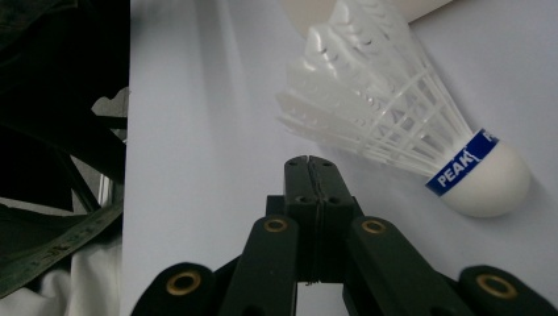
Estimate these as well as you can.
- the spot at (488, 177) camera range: 3.6 in
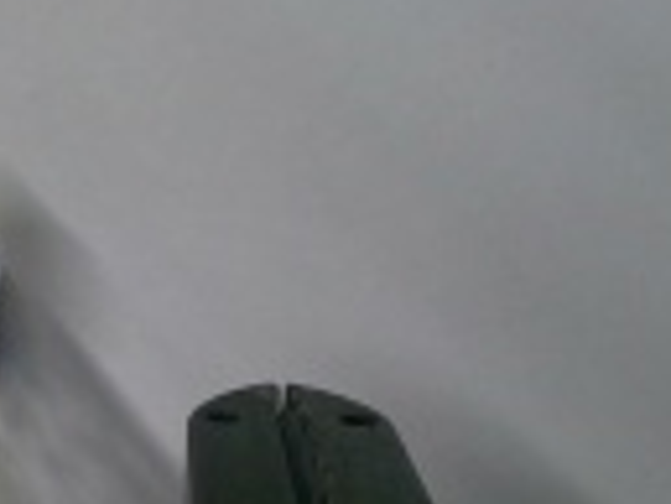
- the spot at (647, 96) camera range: 5.7 in
